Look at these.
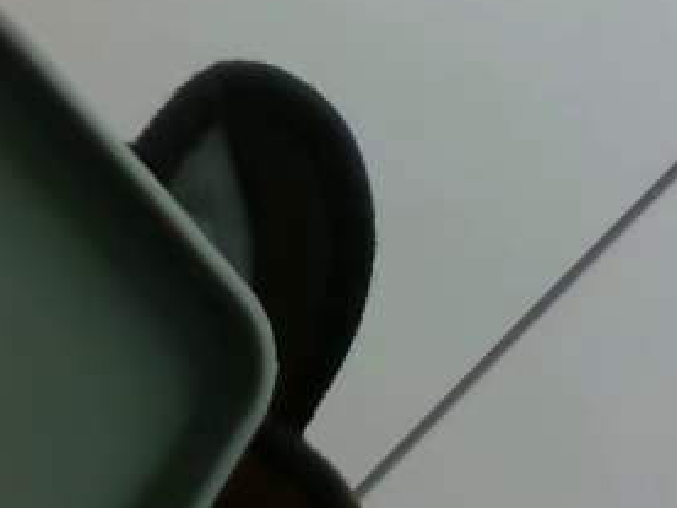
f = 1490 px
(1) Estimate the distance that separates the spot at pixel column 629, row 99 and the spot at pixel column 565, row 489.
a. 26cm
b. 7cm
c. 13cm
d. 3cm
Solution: c
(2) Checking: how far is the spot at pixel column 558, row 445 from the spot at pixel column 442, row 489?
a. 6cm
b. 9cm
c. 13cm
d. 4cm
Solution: d
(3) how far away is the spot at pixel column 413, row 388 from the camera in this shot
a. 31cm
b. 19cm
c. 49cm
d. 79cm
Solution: c
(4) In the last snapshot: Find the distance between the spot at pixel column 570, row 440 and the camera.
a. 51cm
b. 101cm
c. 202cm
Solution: a
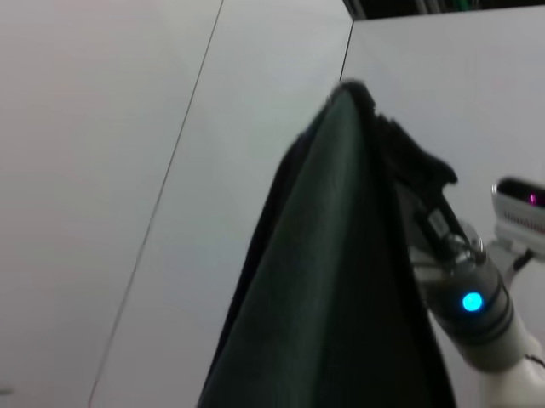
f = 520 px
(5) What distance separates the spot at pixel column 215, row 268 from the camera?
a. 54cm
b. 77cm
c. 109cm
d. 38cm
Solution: b
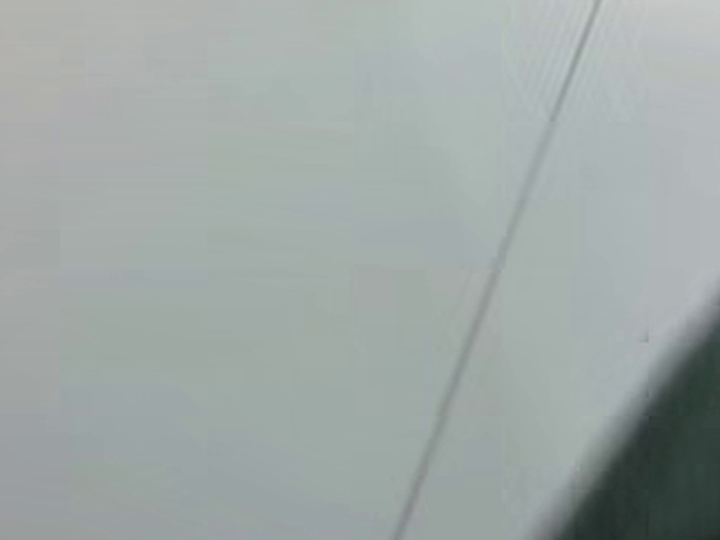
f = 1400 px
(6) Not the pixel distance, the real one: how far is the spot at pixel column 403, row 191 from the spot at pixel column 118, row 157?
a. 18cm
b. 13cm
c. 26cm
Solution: a
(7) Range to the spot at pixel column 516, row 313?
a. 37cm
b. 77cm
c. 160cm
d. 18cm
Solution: b
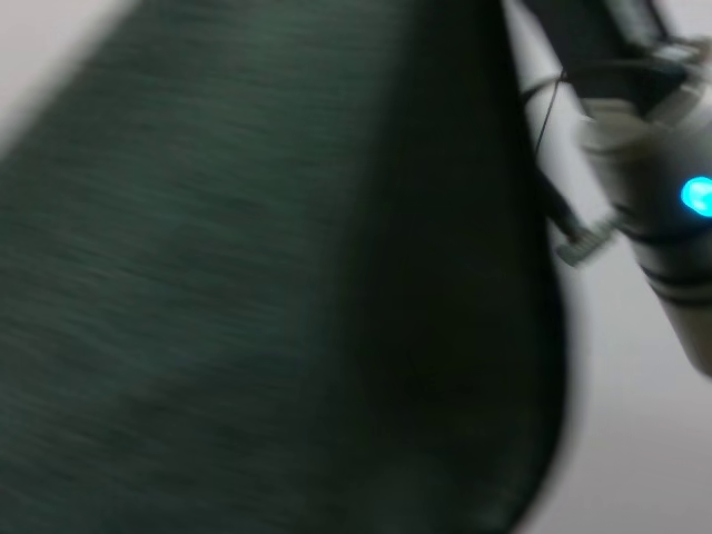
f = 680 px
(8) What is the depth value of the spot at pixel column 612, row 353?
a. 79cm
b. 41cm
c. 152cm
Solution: a
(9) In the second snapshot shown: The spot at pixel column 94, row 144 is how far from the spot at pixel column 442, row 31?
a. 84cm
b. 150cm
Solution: a
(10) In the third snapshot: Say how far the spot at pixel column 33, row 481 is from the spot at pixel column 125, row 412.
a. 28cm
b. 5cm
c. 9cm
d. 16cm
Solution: b
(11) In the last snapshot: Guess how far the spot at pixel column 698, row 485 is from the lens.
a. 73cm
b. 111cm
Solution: a
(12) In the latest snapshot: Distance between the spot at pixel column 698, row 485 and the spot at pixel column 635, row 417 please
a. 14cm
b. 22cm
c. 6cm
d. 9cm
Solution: d
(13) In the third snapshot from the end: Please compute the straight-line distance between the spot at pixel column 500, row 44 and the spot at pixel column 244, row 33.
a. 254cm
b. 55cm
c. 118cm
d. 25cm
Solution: b
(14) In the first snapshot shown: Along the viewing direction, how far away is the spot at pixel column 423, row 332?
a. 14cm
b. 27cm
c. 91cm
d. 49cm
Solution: d
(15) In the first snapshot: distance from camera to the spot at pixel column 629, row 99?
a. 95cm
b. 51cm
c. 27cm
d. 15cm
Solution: b
